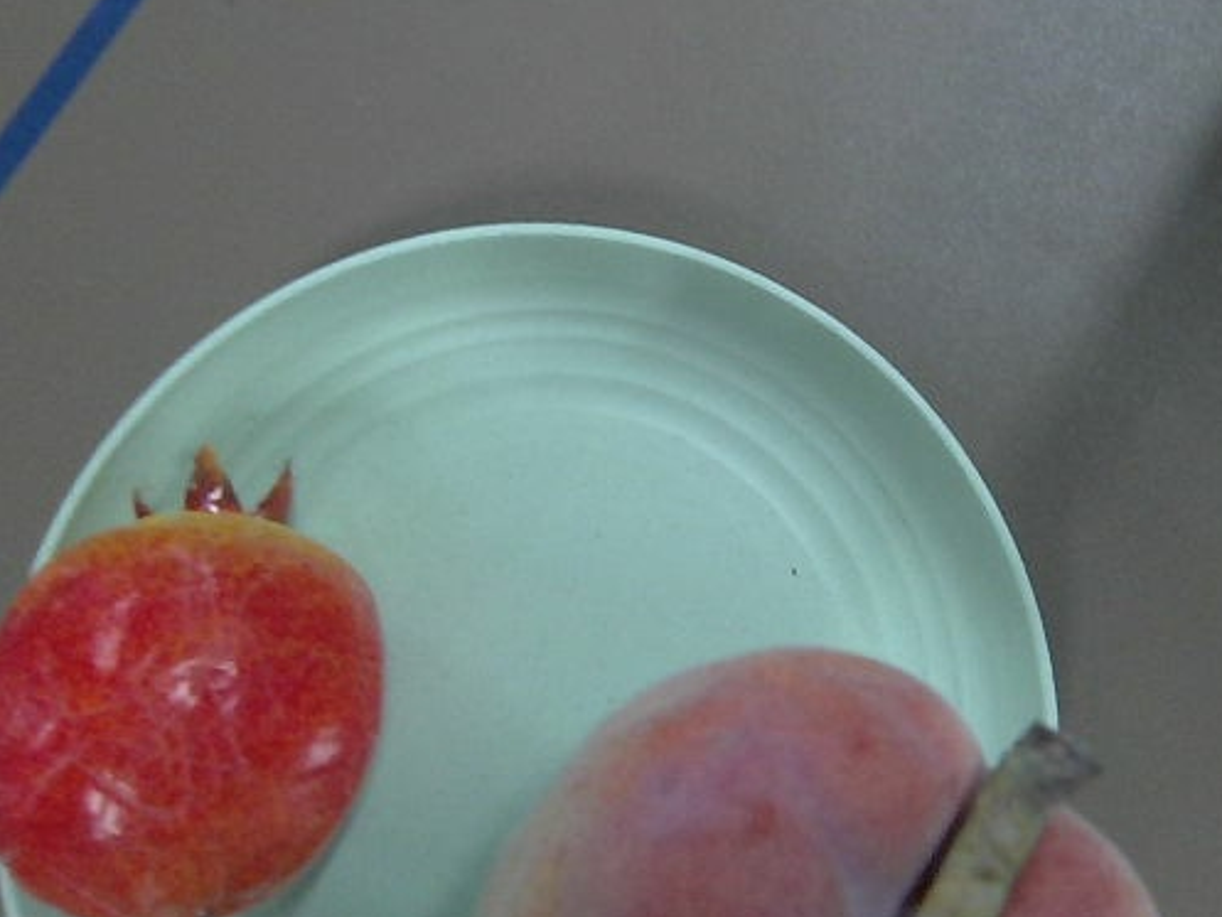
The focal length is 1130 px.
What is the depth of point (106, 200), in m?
0.292
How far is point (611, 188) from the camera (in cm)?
28.6
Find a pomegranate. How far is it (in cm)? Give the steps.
Pixel: (178, 714)
Opposite edges: (62, 551), (299, 874)
Span in the image = sqrt((299 - 62)**2 + (874 - 551)**2) = 401 px
True span ~ 7.9 cm
Distance from the camera = focal length * true span / span in the image = 1130 * 7.9 / 401 = 22.3 cm
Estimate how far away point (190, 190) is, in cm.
29.1
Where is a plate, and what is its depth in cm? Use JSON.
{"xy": [608, 456], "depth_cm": 27.1}
